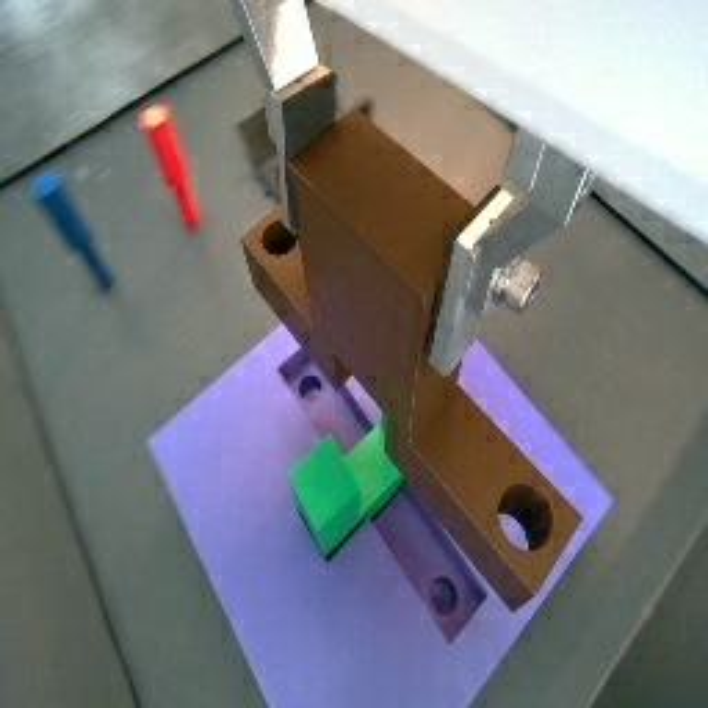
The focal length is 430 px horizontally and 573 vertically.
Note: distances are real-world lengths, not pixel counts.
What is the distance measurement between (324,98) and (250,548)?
0.214 m

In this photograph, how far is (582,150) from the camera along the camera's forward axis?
0.066m

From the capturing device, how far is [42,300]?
1.405 ft

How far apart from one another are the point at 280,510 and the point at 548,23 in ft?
0.867

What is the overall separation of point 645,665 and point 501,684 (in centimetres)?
9.2

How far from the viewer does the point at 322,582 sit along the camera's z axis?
27.2cm

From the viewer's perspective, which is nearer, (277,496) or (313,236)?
(313,236)

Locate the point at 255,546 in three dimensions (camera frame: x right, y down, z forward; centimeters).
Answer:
(-5.8, 9.2, 28.1)

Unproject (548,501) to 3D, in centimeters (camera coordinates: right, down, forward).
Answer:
(8.4, 4.5, 17.8)

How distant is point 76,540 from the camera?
1.083ft

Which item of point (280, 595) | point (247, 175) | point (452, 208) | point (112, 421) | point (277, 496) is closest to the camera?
point (452, 208)

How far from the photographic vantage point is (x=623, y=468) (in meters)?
0.349

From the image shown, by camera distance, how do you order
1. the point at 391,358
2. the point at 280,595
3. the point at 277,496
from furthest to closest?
the point at 277,496 > the point at 280,595 > the point at 391,358

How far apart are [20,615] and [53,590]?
0.073 feet

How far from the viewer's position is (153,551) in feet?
1.096

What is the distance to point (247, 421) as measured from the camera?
31.4 centimetres

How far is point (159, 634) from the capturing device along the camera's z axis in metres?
0.312

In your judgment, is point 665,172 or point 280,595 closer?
point 665,172

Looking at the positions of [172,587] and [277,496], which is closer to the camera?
[277,496]

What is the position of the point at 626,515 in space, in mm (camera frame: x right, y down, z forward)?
(219, 93, 334)

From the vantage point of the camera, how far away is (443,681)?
249 millimetres

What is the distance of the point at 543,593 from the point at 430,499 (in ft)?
0.393

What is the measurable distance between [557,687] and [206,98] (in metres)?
0.578
